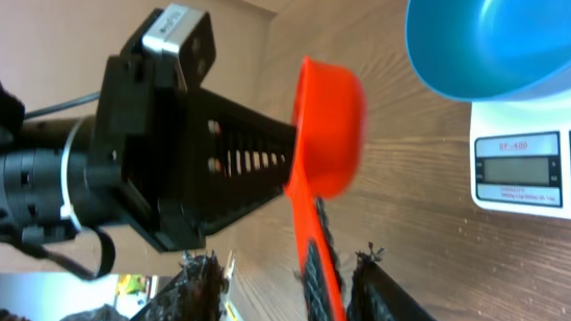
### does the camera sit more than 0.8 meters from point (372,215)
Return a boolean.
false

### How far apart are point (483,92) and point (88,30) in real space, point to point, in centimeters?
79.9

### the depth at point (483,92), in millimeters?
240

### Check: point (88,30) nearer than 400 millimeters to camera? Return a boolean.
false

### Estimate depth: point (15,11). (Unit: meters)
0.686

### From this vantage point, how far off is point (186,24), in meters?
0.193

